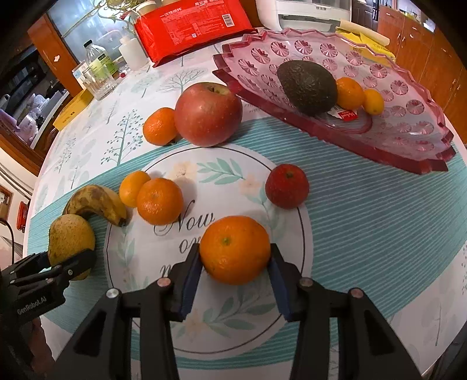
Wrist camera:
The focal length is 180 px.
Which is further into the scene, the round printed mat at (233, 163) or the apple?
round printed mat
Would the small red fruit make it through a 4.7 cm-wide passage?
yep
How much is the distance from the large orange at (235, 249) to the round printed mat (cm)? Digits only.
9
What's the length of the vector from the small red fruit at (287, 190) to the avocado at (306, 86) (cm)? Digits only.
11
Depth check: which is nearer the camera, the large orange or the avocado?
large orange
Find the depth of the small red fruit. In cm, please. Digits only.
12
